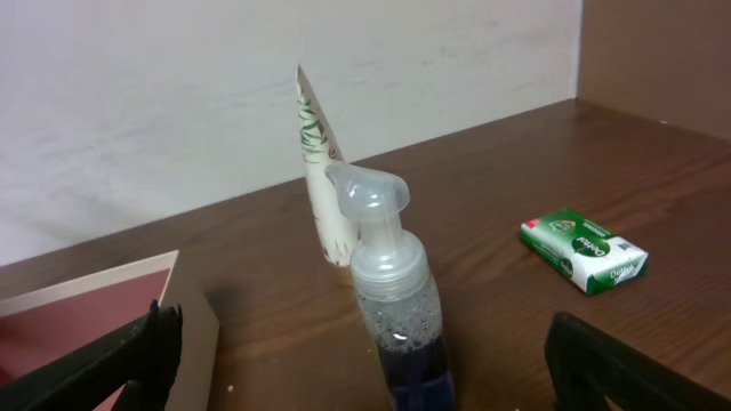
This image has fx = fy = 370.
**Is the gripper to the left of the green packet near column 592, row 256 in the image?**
yes

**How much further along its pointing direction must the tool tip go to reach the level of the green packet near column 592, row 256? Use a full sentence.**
Along the tool axis, the green packet near column 592, row 256 sits beyond the tool tip by 18.4cm.

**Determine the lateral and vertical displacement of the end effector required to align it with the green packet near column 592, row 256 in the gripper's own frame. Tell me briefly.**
Move 18.6cm right and 9.2cm down.

